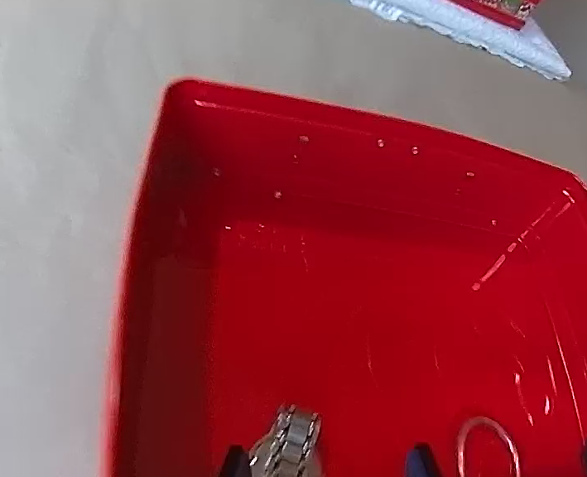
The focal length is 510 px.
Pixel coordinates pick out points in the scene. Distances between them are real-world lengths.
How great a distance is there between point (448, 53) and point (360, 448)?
44.2cm

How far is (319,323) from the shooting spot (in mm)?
243

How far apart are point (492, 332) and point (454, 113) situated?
0.224 m

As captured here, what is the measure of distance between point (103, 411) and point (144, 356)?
29 millimetres

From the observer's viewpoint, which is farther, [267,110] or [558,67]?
[558,67]

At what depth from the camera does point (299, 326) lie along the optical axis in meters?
0.238

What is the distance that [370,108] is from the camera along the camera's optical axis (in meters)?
0.379

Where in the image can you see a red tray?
[164,225]

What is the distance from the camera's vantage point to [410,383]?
23.6cm

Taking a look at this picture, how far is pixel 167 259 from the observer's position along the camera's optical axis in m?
0.241

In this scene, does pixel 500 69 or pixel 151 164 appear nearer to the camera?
pixel 151 164

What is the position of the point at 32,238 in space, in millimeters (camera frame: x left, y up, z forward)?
(128, 4, 226)

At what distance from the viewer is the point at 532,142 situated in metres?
0.441

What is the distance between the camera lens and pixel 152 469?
178mm

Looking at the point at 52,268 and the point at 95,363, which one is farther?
the point at 52,268

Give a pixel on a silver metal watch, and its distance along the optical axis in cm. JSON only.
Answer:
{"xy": [288, 474], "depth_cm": 17.6}

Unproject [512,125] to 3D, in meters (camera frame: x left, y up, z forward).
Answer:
(-0.206, 0.115, 0.449)

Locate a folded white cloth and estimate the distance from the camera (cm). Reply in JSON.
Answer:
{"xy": [452, 17], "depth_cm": 52.9}

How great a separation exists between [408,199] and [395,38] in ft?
0.870

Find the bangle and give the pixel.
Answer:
(486, 460)

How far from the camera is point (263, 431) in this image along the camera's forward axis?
201 millimetres
